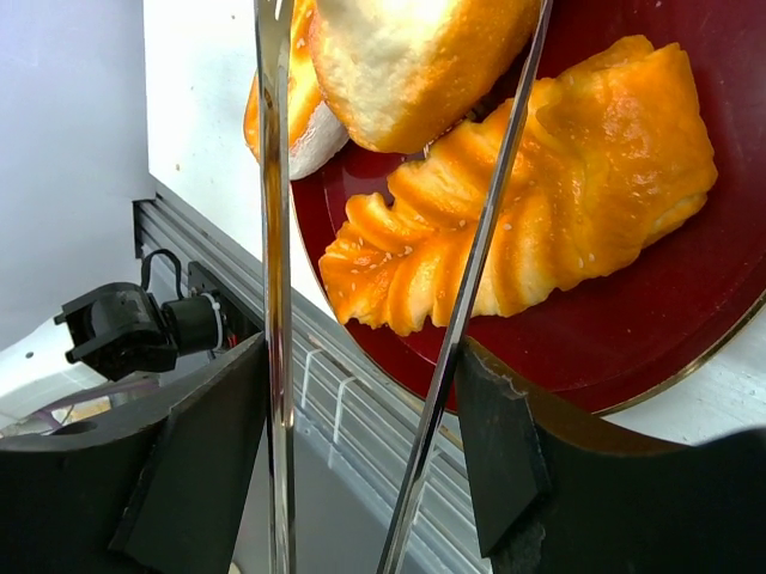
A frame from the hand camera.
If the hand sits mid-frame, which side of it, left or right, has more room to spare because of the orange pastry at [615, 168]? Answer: left
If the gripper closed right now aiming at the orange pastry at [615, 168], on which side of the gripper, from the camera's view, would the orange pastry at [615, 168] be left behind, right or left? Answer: right
